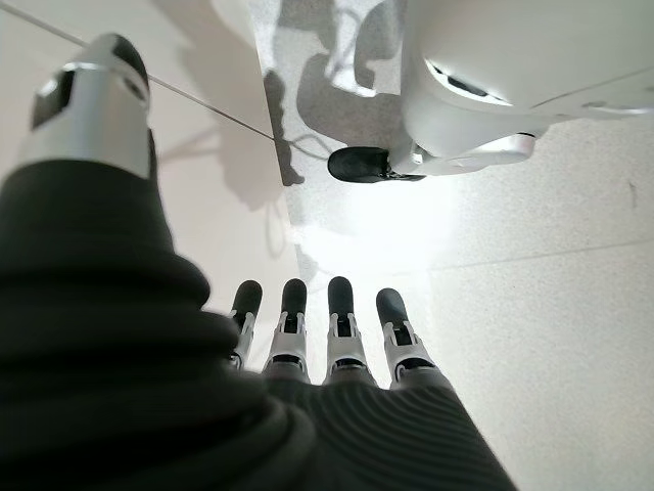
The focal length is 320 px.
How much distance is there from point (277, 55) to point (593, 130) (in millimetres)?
564

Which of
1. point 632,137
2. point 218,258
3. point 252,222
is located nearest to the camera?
point 218,258

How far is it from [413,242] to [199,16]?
49.0cm

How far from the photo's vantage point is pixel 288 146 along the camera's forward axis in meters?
0.592

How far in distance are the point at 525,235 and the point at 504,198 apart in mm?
80

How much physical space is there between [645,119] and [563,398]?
20.93 inches

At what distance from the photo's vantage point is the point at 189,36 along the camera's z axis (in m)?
0.265

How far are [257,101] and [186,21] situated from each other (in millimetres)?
192

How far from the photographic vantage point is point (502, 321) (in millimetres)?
628

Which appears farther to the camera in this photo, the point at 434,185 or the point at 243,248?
the point at 434,185

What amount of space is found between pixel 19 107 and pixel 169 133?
0.323 ft

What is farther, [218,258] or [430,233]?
[430,233]

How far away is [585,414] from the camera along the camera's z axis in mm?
647

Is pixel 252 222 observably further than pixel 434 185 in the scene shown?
No

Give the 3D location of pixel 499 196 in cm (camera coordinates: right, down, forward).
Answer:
(35.2, -5.7, 59.4)

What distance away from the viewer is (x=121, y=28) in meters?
0.179

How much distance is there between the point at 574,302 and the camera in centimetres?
61.6

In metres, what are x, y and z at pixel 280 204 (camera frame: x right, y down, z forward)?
(-0.040, -0.038, 0.513)

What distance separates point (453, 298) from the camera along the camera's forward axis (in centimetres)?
62.5

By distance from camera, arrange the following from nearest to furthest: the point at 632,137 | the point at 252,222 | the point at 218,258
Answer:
the point at 218,258 < the point at 252,222 < the point at 632,137

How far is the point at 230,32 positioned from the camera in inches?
14.90

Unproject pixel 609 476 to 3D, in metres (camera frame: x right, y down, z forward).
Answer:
(0.617, 0.503, 0.662)

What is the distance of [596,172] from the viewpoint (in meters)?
0.581
